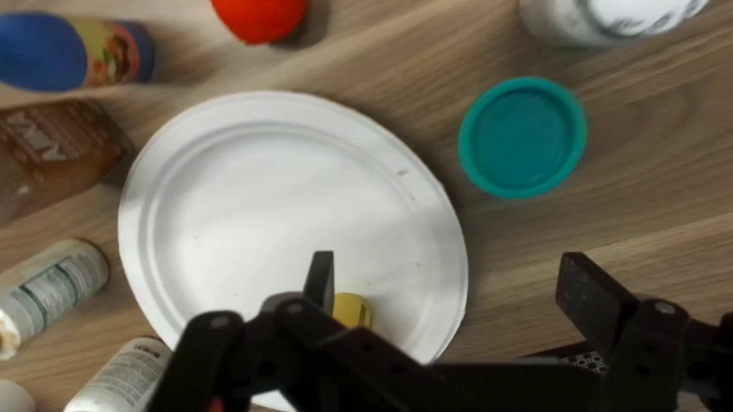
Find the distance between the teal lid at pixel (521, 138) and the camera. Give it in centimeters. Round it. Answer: 18 cm.
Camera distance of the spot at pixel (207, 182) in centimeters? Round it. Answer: 26 cm.
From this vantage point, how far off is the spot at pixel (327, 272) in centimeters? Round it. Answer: 14 cm.
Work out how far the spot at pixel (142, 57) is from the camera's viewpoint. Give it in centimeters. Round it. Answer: 23 cm.
